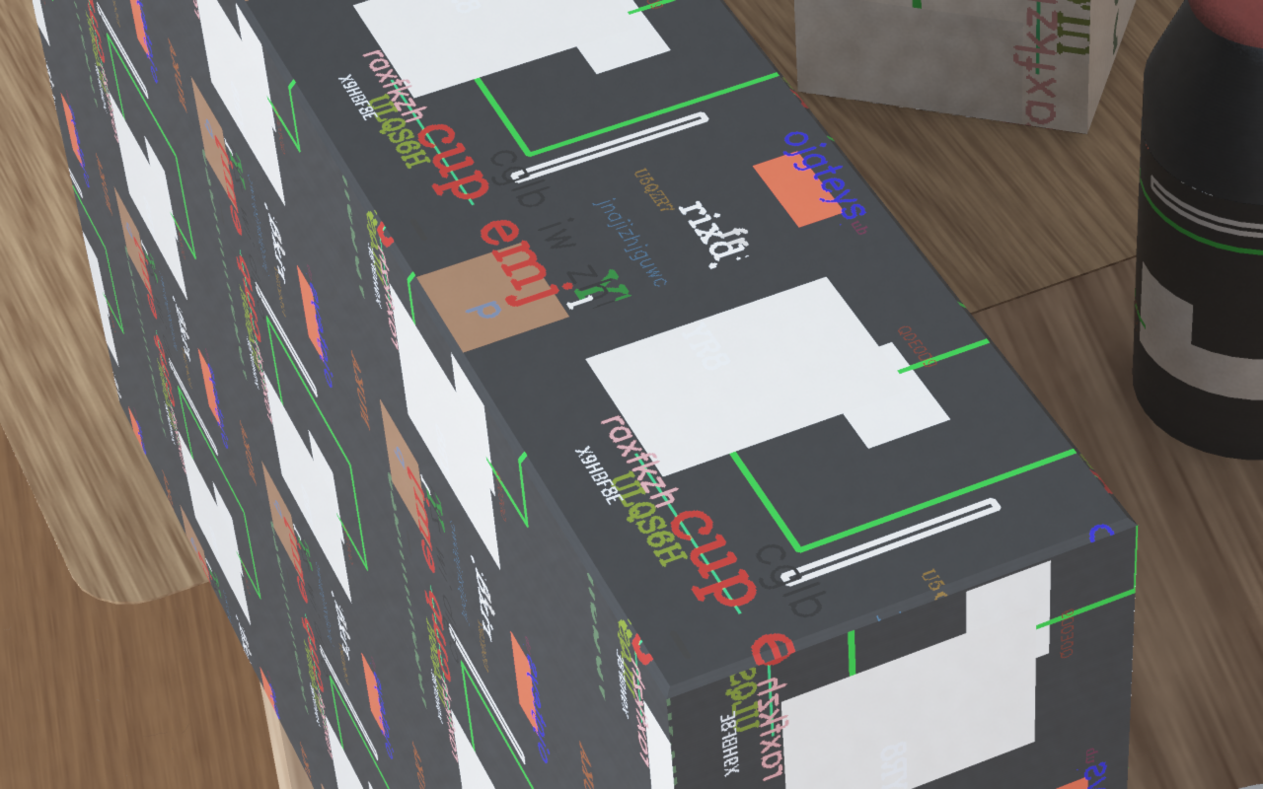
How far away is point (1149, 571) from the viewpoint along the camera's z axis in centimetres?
64.7

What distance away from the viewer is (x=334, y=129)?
0.44m

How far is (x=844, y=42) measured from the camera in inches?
29.07

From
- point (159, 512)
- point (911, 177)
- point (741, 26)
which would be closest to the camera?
point (741, 26)

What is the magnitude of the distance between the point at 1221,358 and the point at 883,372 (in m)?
0.26

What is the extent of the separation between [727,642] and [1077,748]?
2.00 inches

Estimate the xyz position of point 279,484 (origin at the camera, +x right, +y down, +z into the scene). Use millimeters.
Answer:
(-53, 14, 552)

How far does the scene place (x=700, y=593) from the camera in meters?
0.38

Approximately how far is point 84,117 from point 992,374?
0.26m

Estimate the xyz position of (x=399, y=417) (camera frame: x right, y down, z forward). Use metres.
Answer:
(-0.029, 0.003, 0.452)

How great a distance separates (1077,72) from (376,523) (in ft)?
0.91

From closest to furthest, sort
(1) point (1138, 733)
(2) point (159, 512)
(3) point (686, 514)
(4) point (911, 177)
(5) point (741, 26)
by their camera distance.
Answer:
(3) point (686, 514) < (5) point (741, 26) < (1) point (1138, 733) < (2) point (159, 512) < (4) point (911, 177)

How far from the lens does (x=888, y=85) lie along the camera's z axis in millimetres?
742

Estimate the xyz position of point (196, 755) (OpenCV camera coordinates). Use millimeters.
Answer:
(-213, 177, 1807)

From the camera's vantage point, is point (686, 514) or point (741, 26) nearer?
point (686, 514)

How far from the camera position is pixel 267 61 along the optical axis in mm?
456

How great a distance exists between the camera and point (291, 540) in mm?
559

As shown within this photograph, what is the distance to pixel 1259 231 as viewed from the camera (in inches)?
24.76

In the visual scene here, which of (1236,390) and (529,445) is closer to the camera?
(529,445)

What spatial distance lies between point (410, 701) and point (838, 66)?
0.27 m

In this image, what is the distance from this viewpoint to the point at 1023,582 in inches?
15.08

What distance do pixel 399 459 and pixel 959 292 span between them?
0.26 metres

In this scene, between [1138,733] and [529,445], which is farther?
[1138,733]
